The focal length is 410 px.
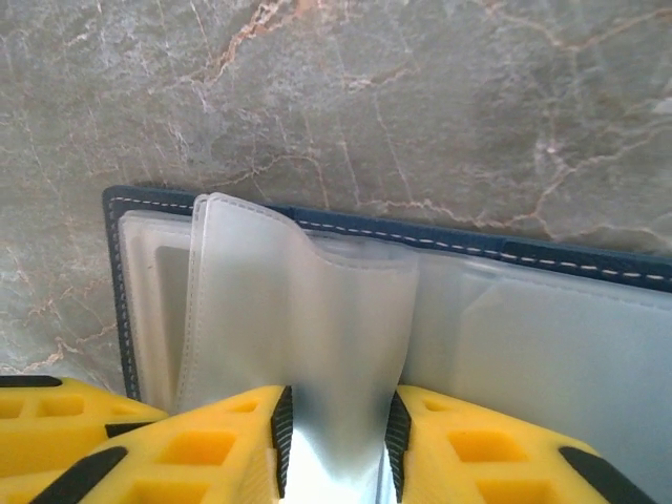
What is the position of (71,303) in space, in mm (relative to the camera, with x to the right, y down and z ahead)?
(-92, 19, 140)

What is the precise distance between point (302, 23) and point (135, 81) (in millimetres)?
49

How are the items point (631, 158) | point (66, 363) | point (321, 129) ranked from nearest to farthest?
point (631, 158) < point (321, 129) < point (66, 363)

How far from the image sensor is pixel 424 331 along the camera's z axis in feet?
0.274

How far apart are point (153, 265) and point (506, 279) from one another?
8.5 cm

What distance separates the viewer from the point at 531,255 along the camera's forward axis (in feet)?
0.240

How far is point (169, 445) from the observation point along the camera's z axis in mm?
67

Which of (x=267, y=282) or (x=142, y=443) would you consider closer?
(x=142, y=443)

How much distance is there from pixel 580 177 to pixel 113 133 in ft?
0.366

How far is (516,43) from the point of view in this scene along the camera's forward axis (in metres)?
0.067

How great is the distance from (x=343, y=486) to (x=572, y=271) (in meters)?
0.071

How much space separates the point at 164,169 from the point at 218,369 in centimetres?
5.3

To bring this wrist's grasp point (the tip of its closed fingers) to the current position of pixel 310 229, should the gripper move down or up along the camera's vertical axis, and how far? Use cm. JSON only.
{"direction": "up", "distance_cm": 3.9}

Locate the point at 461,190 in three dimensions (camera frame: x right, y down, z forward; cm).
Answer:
(2.3, -1.1, 7.6)

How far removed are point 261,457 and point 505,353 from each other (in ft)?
0.157

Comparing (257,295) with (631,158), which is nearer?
(631,158)

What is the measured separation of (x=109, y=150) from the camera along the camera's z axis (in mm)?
113

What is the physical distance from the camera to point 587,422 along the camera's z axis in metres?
0.074

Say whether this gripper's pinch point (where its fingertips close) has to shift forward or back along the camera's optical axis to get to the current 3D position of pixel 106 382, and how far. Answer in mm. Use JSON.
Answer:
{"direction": "forward", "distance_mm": 50}

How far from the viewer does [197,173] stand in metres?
0.102

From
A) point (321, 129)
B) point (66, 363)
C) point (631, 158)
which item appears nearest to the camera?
point (631, 158)

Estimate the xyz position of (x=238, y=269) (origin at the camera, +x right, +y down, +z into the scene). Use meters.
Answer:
(-0.023, 0.005, 0.093)

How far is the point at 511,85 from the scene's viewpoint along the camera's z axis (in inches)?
2.69

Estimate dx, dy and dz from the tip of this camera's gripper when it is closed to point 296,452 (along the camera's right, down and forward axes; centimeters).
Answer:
(-1.1, 1.5, 0.6)

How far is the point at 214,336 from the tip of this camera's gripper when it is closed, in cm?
3.5

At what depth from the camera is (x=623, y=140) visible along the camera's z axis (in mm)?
64
